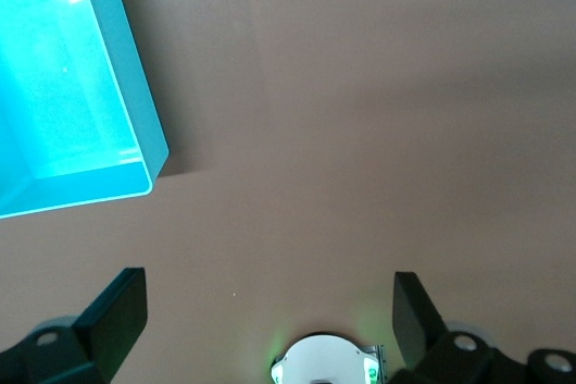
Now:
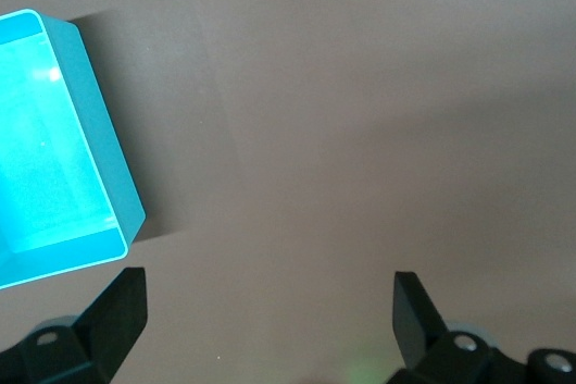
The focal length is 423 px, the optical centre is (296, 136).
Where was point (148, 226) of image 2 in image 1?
[172, 163]
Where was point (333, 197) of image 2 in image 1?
[364, 148]
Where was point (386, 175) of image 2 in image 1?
[422, 130]
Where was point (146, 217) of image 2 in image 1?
[170, 152]
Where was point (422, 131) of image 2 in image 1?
[466, 86]
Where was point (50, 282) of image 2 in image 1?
[71, 209]
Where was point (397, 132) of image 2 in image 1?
[439, 85]
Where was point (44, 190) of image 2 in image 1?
[66, 118]
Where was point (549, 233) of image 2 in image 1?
out of view
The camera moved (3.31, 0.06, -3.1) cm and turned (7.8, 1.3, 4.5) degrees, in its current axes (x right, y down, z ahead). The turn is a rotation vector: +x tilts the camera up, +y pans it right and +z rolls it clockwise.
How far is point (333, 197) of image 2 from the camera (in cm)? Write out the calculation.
In image 1: (364, 148)
Lens distortion: small
Without the rotation = (364, 148) rotated by (-7.8, -1.3, -4.5) degrees = (358, 201)
Shift in x = 358 - 333 = 25 px
Pixels from centre = 358 - 296 = 62 px
Depth = (focal length * move right - pixels from centre * move ahead) / shift = (423 * 3.31 - 62 * (-3.1)) / 25 = (1400.13 - (-192.2)) / 25 = 1592.33 / 25 = 63.7 cm
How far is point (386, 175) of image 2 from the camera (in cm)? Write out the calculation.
In image 1: (422, 130)
Lens distortion: small
Without the rotation = (422, 130) rotated by (-7.8, -1.3, -4.5) degrees = (414, 178)
Shift in x = 414 - 386 = 28 px
Pixels from centre = 414 - 296 = 118 px
Depth = (focal length * move right - pixels from centre * move ahead) / shift = (423 * 3.31 - 118 * (-3.1)) / 28 = (1400.13 - (-365.8)) / 28 = 1765.93 / 28 = 63.1 cm
